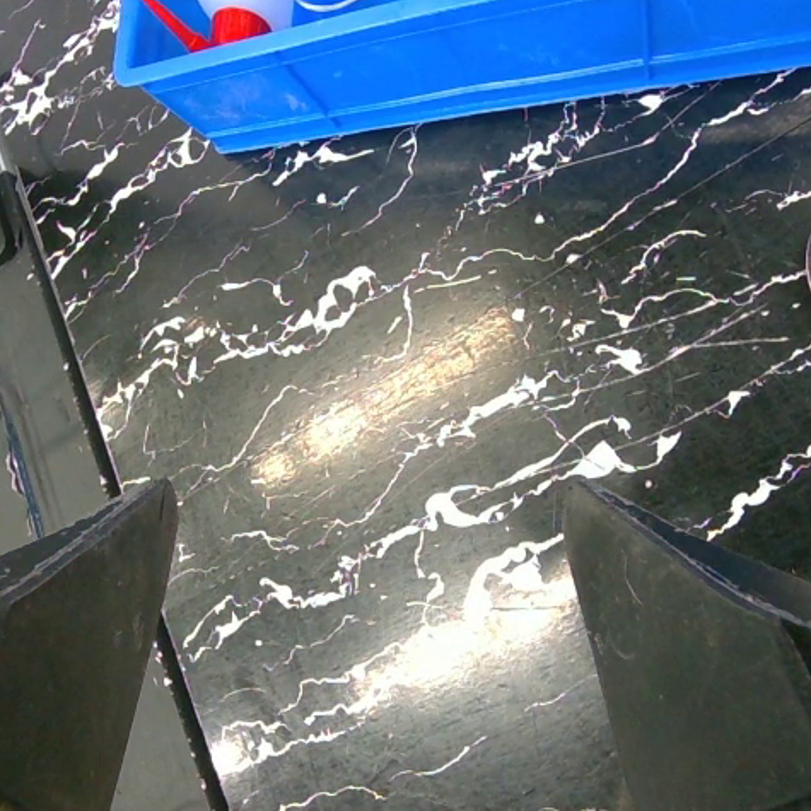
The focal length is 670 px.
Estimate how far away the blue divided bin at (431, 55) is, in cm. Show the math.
Real span ~ 31.3 cm
Edges: (115, 71), (769, 71)
Span in the image = 769 - 115 = 654 px
Distance = focal length * real span / span in the image = 670 * 31.3 / 654 = 32.1 cm
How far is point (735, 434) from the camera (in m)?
0.281
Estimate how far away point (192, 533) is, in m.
0.385
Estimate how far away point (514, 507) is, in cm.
31.4
